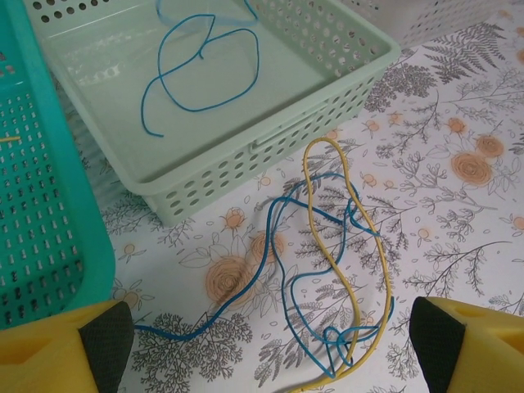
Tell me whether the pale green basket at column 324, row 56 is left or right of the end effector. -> right
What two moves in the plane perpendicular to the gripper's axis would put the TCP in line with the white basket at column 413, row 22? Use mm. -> 156 mm right; 92 mm up
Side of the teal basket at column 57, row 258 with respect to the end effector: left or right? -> left
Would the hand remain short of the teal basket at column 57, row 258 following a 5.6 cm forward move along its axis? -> yes
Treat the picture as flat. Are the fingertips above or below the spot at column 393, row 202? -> below
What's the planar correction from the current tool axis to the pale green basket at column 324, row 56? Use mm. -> 63 mm right; 58 mm up
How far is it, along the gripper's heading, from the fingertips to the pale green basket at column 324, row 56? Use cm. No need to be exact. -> around 31 cm
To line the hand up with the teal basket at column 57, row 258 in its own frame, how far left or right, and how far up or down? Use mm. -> 170 mm left; 84 mm down
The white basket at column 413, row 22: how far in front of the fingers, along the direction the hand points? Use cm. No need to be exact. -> around 32 cm
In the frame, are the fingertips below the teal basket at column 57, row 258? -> yes
